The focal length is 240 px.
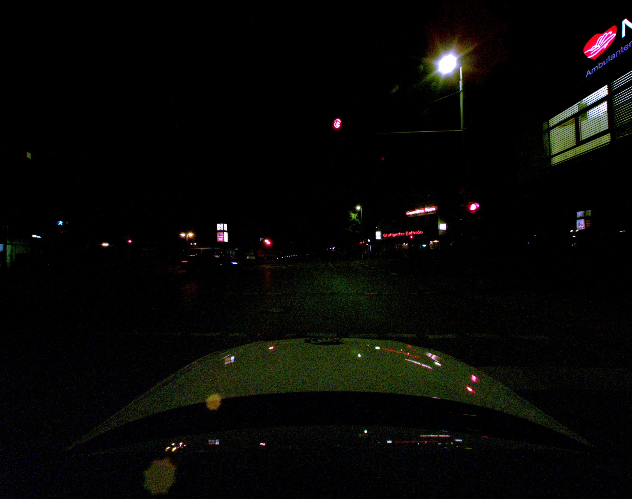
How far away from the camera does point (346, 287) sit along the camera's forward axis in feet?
30.9

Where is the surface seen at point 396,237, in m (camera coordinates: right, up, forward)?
(12.19, 1.72, 38.14)

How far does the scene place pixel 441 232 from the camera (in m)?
33.0

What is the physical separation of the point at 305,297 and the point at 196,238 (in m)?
27.2

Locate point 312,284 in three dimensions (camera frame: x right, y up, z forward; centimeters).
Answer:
(-36, -159, 1057)

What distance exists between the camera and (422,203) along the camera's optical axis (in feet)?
114

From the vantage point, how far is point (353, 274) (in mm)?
14767

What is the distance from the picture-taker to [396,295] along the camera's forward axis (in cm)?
779

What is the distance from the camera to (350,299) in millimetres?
7177

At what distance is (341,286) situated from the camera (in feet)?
32.1

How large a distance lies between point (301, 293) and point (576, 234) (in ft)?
53.2

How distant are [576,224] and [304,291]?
16162 mm

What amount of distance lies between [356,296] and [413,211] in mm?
31501

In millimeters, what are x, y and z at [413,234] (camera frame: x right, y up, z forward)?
(12016, 1700, 30537)

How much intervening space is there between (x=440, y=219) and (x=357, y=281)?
26.8m

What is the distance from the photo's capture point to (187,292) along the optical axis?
30.2ft

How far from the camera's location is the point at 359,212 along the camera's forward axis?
40.1m
